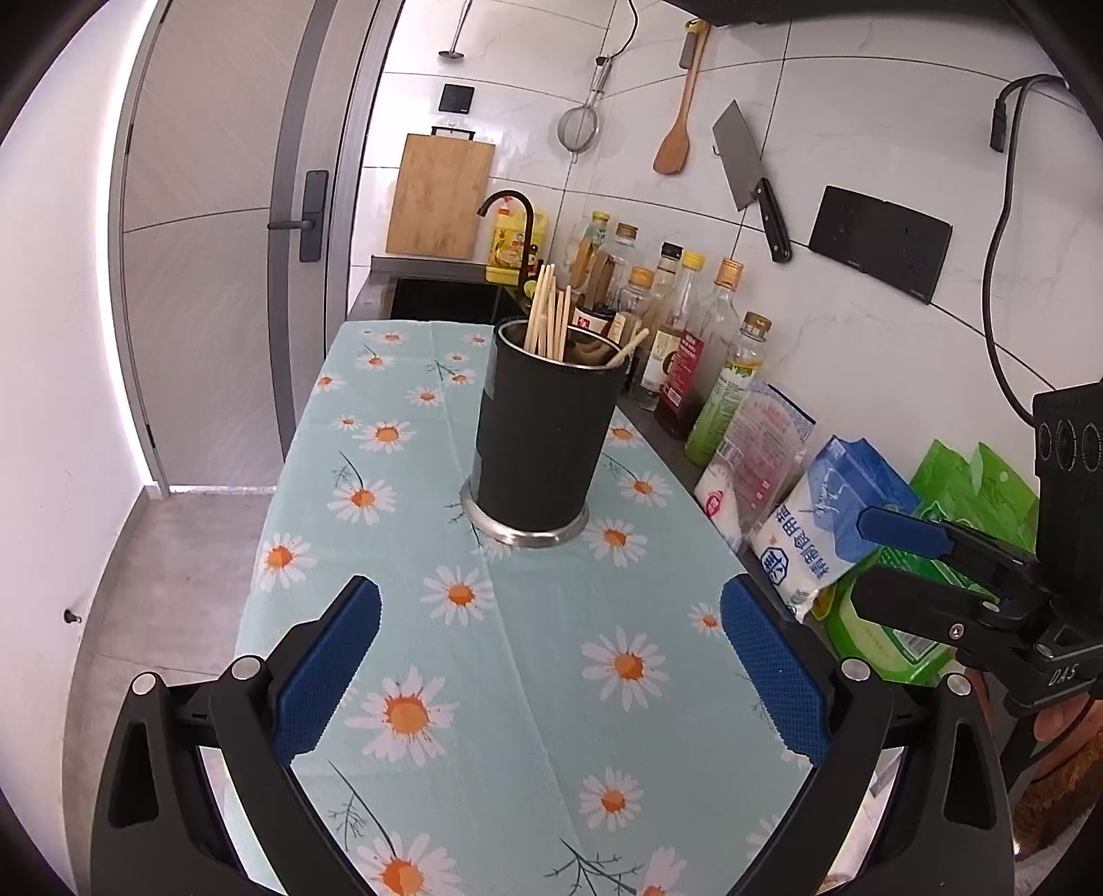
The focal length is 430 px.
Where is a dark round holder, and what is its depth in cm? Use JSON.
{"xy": [545, 415], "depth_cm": 29.9}
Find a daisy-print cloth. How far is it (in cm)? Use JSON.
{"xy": [549, 713], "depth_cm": 23.8}
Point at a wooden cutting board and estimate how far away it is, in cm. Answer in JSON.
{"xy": [442, 176], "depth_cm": 96.0}
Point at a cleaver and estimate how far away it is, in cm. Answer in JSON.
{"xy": [749, 182], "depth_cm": 45.3}
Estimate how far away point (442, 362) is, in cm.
62.5
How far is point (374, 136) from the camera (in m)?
0.84
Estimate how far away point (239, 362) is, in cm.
109.8
